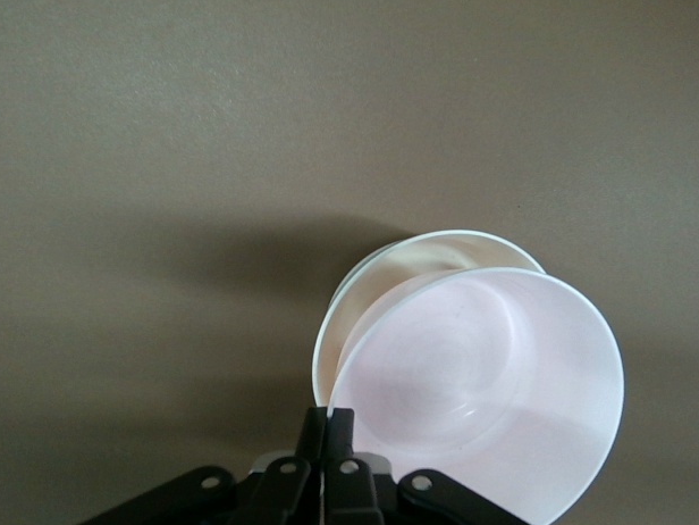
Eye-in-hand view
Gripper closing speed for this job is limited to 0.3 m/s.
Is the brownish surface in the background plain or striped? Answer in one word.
Plain
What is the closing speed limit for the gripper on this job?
The gripper's closing speed is limited to 0.3 m/s.
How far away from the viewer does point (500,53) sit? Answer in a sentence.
Point (500,53) has a depth from the camera of 22cm.
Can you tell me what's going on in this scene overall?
A black gripper reaches in from the bottom edge, with its fingers at the rim of a pale, round, open container. Another light-coloured container with a similar rim sits behind it. They are seen against a plain brownish surface.
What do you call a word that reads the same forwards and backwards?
A palindrome
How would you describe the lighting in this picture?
The lighting is fairly dim and uneven, with soft dark shadows falling on the left side.
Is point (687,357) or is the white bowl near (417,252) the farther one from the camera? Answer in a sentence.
When point (687,357) and the white bowl near (417,252) are compared by camera distance, the farther is point (687,357).
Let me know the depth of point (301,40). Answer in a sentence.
The distance from the camera to point (301,40) comes out to 20cm.
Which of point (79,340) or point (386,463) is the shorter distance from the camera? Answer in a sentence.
Between point (79,340) and point (386,463), the one more in the foreground is point (386,463).
